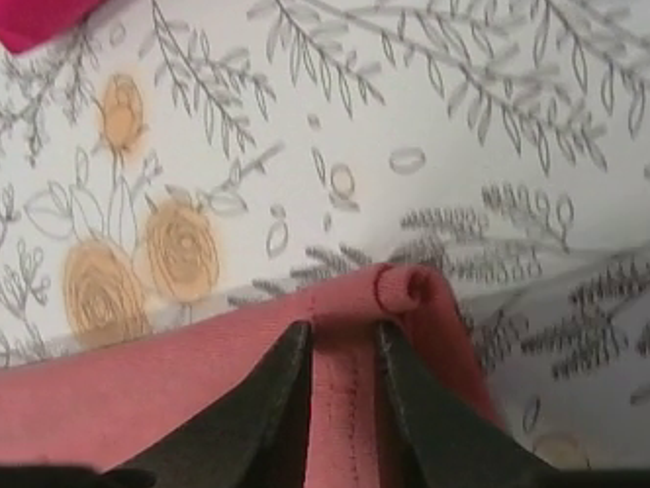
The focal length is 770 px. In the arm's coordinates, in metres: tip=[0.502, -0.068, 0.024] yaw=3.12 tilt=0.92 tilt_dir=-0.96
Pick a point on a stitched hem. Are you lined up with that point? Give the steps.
Stitched hem: pixel (388, 300)
Where the gripper would land if lowered straight down: (358, 332)
Offset right in the image ~ 0.009 m
Offset up in the image ~ 0.009 m
Image right, in the arm's axes = (cos(yaw), sin(yaw)) = (cos(3.12), sin(3.12)) = (-1.000, 0.022)
Image up, in the arm's axes = (-sin(yaw), cos(yaw)) = (-0.022, -1.000)
Move = offset right * image right + offset up * image up = 0.009 * (-1.000, 0.022) + 0.009 * (-0.022, -1.000) = (-0.009, -0.009) m
New position = tip + move = (0.502, -0.068) + (-0.009, -0.009) = (0.493, -0.077) m
Distance to move = sqrt((-0.009)**2 + (-0.009)**2) = 0.013 m
Lined up (within 0.02 m)? 0.013 < 0.02, so yes
